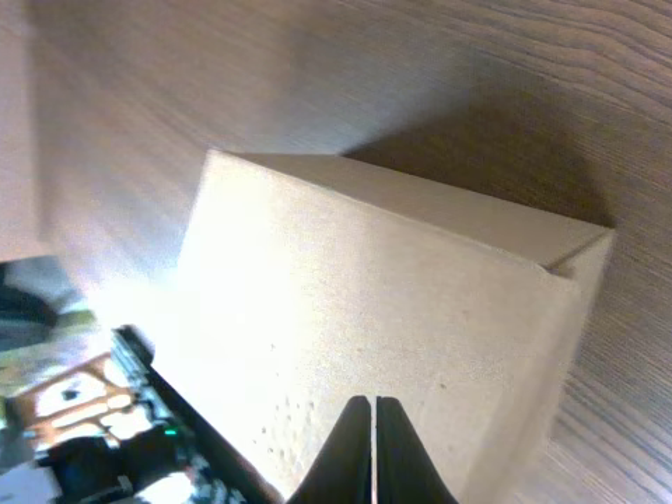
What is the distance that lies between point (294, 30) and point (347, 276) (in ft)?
0.74

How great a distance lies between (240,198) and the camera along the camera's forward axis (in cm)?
24.5

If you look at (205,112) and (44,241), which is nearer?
(205,112)

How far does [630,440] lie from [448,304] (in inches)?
5.91

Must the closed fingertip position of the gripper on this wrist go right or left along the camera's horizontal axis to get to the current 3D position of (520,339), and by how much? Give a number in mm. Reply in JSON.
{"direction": "right", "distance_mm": 54}

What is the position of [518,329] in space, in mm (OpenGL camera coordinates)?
(62, -26, -148)

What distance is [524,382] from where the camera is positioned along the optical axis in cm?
15.0

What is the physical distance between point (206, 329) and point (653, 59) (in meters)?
0.26

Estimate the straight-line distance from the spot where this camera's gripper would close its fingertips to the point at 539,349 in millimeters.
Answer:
81

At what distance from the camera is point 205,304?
257 millimetres

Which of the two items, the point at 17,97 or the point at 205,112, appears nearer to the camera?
the point at 205,112

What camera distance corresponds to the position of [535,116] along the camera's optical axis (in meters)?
0.23

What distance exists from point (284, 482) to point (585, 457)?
6.62 inches

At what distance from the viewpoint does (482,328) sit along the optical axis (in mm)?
157

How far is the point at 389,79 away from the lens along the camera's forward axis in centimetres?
28.7

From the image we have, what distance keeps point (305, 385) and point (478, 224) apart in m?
0.10

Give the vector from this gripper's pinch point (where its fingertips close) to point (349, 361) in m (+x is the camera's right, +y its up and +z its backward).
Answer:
(-0.002, -0.012, -0.098)

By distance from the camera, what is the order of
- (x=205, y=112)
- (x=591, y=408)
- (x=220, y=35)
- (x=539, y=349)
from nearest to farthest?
(x=539, y=349), (x=591, y=408), (x=220, y=35), (x=205, y=112)

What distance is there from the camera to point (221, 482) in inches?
20.27

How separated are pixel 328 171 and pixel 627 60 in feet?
0.51

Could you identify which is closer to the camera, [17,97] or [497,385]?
[497,385]

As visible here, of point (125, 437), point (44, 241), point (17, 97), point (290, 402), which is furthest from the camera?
point (44, 241)

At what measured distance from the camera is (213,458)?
532 mm

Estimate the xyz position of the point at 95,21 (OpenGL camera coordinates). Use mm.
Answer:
(-283, 273, -560)

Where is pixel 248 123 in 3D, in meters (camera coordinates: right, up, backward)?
(-0.074, 0.110, -0.396)

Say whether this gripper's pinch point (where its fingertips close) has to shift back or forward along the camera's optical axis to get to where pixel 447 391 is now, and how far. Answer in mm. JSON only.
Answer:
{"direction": "forward", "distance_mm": 69}

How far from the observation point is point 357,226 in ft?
0.63
